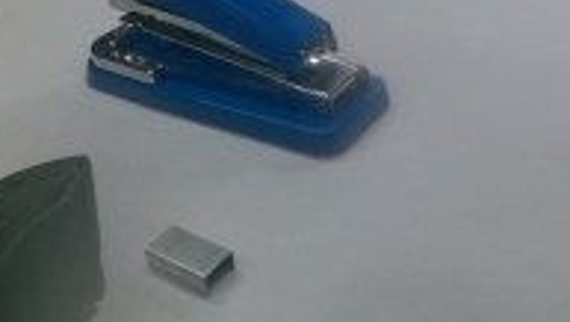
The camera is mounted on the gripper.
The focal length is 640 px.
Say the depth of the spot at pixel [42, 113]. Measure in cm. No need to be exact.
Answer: Around 28 cm.
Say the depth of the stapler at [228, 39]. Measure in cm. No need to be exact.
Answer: Around 25 cm.
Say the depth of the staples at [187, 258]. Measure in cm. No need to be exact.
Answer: Around 19 cm.
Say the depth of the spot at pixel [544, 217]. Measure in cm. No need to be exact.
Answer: Around 20 cm.
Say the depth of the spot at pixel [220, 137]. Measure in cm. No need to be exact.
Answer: Around 25 cm.
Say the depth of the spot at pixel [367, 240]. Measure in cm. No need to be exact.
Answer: Around 20 cm.
